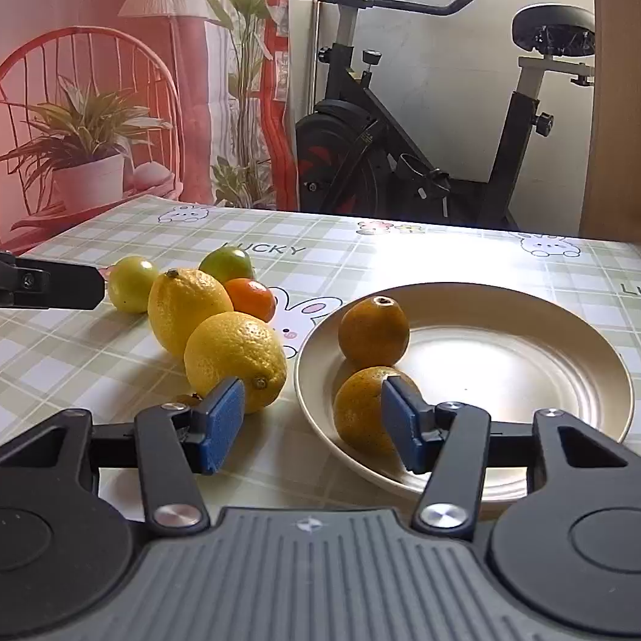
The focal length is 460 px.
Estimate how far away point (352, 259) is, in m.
0.443
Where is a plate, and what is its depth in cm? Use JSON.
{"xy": [503, 351], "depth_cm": 28.2}
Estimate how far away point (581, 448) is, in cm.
7.3
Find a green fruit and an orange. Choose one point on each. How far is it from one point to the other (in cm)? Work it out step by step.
Green fruit: at (132, 277), depth: about 34.5 cm
Orange: at (250, 296), depth: about 32.2 cm
Difference across the image: about 10.1 cm
Depth difference = 34.5 - 32.2 = 2.3 cm
Distance = sqrt(difference across the image^2 + depth difference^2) = sqrt(10.1^2 + 2.3^2) = 10.4 cm
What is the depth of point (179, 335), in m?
0.272
